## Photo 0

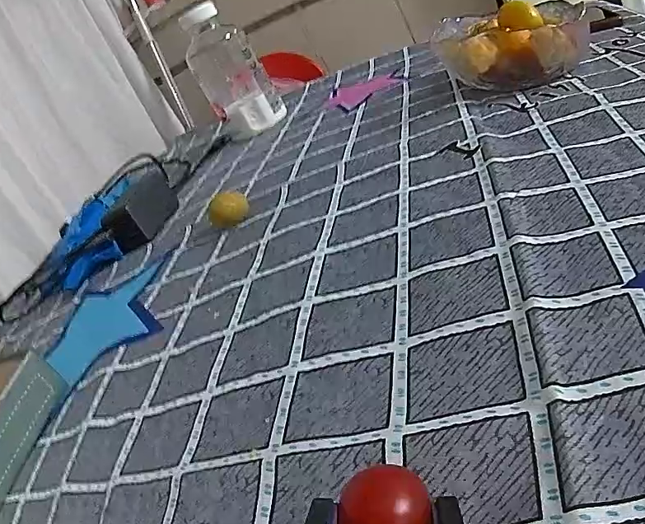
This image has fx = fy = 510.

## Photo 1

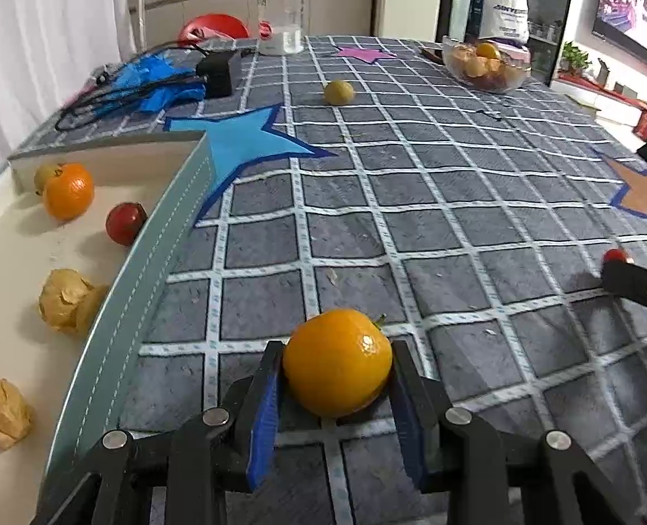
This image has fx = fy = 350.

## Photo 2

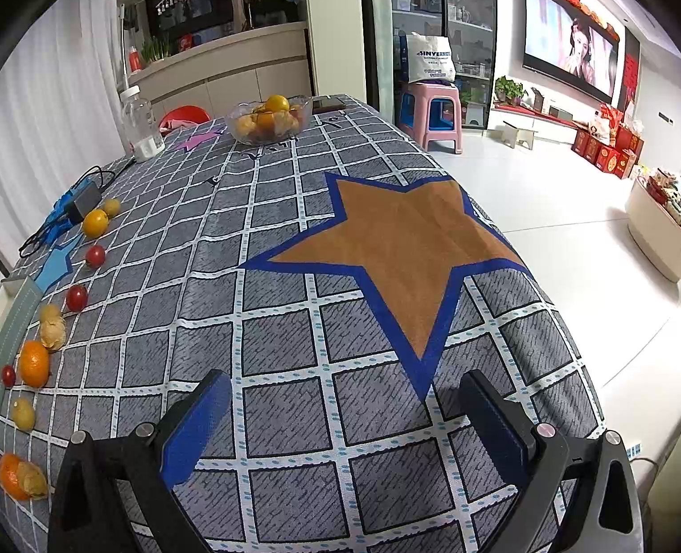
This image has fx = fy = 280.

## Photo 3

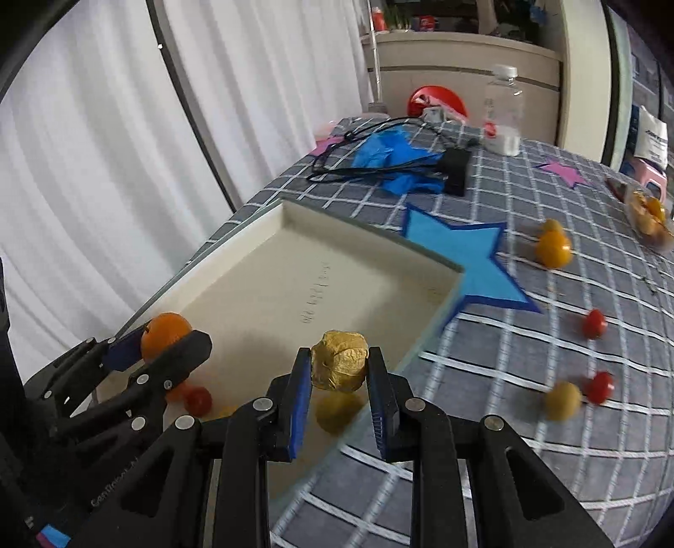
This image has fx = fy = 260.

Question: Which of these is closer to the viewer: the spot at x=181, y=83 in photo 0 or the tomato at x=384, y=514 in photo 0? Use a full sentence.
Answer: Between the spot at x=181, y=83 in photo 0 and the tomato at x=384, y=514 in photo 0, the one more in the foreground is the tomato at x=384, y=514 in photo 0.

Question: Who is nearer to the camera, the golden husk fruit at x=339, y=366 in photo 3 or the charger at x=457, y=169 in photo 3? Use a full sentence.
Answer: Comparing the golden husk fruit at x=339, y=366 in photo 3 and the charger at x=457, y=169 in photo 3, the smaller distance from the camera belongs to the golden husk fruit.

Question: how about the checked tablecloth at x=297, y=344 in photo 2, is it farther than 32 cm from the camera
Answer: nope

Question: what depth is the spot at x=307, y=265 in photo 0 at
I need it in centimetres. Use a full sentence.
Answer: The spot at x=307, y=265 in photo 0 has a depth from the camera of 25.0 cm.

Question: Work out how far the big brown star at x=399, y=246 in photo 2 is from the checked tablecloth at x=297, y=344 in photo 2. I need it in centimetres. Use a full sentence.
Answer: The distance separating the big brown star at x=399, y=246 in photo 2 and the checked tablecloth at x=297, y=344 in photo 2 is roughly 8.5 cm.

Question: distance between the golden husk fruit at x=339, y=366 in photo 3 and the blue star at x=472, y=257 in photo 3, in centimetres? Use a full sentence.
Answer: The golden husk fruit at x=339, y=366 in photo 3 and the blue star at x=472, y=257 in photo 3 are 16.6 cm apart.

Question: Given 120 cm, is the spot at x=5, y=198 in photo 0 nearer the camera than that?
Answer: yep

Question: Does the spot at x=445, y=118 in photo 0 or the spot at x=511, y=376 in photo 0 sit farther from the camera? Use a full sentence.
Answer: Out of the spot at x=445, y=118 in photo 0 and the spot at x=511, y=376 in photo 0, the one further from the camera is the spot at x=445, y=118 in photo 0.

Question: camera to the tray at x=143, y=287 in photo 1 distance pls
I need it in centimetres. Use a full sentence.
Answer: The tray at x=143, y=287 in photo 1 has a depth from the camera of 12.8 cm.

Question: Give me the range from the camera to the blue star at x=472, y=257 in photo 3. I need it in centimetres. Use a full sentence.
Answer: As far as I can tell, the blue star at x=472, y=257 in photo 3 is 20.6 cm from the camera.

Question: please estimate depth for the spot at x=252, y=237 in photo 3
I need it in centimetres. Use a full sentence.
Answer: The range from the camera to the spot at x=252, y=237 in photo 3 is 26.3 cm.

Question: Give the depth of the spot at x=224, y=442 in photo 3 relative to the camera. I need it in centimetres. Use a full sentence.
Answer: The spot at x=224, y=442 in photo 3 appears at a camera distance of 6.2 cm.

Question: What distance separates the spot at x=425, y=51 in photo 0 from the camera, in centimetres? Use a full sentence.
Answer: Measured from the camera, the spot at x=425, y=51 in photo 0 is 54.7 cm away.

